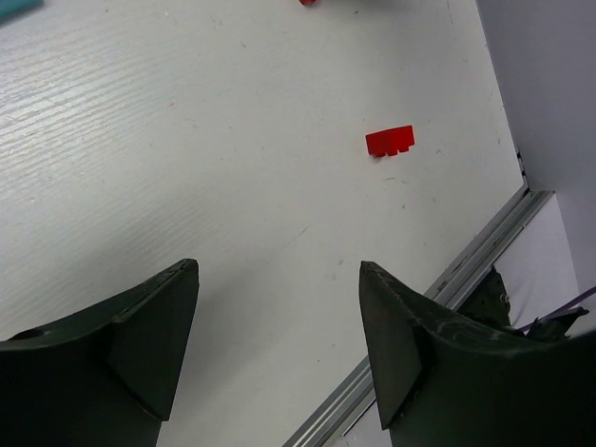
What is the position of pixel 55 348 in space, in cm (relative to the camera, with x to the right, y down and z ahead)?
(-4.0, 2.1, 6.1)

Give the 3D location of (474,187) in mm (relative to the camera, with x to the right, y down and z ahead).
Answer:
(223, -45, 474)

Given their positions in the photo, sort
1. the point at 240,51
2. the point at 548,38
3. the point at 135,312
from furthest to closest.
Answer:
1. the point at 548,38
2. the point at 240,51
3. the point at 135,312

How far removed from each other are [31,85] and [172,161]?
9.3 cm

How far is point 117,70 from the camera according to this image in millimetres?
244

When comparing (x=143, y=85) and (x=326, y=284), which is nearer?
(x=143, y=85)

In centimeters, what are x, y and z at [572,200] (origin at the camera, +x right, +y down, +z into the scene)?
(41.4, -3.5, 56.6)

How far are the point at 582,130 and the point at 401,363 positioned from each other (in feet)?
1.850

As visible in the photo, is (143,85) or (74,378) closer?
(74,378)

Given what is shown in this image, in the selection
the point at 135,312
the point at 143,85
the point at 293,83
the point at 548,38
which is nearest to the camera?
the point at 135,312

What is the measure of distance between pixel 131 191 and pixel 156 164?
0.085ft

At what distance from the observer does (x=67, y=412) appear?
6.5cm

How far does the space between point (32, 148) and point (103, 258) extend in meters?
0.079

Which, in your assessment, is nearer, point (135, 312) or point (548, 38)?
point (135, 312)

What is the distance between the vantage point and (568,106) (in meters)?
0.494

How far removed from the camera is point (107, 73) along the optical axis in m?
0.241

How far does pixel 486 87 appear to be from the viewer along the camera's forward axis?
47.4 centimetres

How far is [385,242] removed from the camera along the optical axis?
39.1 centimetres

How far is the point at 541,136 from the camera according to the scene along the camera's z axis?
540 millimetres

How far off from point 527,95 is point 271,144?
413mm

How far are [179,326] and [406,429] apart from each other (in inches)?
3.01

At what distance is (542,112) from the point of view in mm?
520

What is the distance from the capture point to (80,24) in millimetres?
230
